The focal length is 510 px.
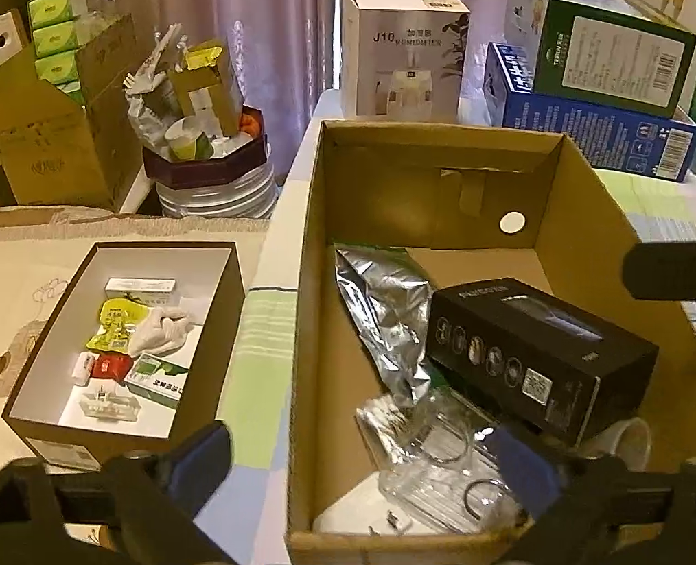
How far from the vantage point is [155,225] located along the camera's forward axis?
967 mm

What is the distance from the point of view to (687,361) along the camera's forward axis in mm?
235

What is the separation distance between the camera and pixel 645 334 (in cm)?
28.1

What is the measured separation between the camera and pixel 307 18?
4.760 feet

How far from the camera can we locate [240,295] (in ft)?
2.484

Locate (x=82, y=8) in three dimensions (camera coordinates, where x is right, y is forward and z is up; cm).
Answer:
(-69.6, 106.5, 71.9)

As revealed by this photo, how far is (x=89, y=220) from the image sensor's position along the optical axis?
99.6 centimetres

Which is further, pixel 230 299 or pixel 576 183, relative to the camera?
pixel 230 299

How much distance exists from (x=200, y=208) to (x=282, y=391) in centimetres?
84.7

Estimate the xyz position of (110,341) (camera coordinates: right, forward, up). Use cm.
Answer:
(-36.5, 72.4, -8.8)

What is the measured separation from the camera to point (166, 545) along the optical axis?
6.5 cm

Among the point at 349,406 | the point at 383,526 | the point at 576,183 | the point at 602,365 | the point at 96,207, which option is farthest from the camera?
the point at 96,207

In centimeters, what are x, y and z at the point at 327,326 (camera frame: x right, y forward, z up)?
(-1.6, 40.7, -3.5)

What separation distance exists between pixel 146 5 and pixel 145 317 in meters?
1.242

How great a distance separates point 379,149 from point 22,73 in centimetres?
110.9

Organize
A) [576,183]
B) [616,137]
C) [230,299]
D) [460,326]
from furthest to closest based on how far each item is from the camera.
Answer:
1. [230,299]
2. [616,137]
3. [576,183]
4. [460,326]

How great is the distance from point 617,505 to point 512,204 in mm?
403

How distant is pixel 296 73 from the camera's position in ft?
5.173

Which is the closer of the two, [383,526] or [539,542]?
[539,542]

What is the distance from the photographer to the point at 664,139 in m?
0.567

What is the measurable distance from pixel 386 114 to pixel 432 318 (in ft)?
1.232

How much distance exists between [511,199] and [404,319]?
0.169m
